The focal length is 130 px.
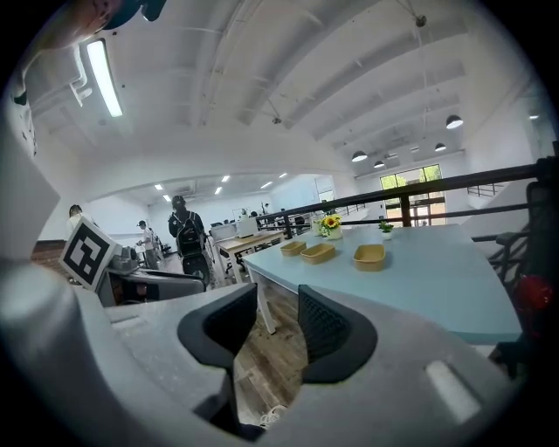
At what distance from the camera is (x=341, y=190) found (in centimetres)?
544.4

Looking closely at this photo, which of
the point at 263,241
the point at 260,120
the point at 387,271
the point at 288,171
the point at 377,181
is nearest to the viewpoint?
the point at 387,271

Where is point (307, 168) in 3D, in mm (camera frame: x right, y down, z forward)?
(1135, -1826, 4297)

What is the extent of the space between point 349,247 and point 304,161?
4.263 metres

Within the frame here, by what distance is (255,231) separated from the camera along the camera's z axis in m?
1.998

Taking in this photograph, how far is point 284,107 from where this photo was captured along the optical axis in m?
2.829

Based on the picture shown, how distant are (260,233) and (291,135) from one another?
374.4 cm

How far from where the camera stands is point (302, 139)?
4.187 meters

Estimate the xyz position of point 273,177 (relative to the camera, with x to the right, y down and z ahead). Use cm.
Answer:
(-0.5, -202.2, 585.0)

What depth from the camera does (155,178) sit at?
2.088 m

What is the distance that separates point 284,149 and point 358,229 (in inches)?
145.80

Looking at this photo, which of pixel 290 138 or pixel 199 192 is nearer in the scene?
pixel 290 138

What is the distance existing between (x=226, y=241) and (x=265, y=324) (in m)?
1.252

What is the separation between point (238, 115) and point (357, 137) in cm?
418.3

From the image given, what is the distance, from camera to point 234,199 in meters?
6.073

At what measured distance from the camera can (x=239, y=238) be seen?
1.887 meters

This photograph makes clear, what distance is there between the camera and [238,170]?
10.107 feet

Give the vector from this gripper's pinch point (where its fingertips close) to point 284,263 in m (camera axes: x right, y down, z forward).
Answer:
(0.062, 0.166, 0.578)

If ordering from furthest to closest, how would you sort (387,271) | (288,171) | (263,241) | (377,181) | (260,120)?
1. (377,181)
2. (288,171)
3. (260,120)
4. (263,241)
5. (387,271)

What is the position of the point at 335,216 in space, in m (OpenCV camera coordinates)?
(0.426, -0.041, 0.863)

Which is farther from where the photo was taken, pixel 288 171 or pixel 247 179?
pixel 247 179

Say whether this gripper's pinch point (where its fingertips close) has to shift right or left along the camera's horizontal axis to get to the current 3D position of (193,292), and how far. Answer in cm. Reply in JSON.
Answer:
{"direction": "left", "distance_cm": 9.9}

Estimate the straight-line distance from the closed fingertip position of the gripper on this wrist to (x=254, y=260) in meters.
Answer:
0.760

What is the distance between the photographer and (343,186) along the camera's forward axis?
18.112 ft

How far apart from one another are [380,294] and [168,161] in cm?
351.6

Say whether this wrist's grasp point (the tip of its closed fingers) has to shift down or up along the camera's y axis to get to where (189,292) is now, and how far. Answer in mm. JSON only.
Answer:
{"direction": "down", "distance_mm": 38}
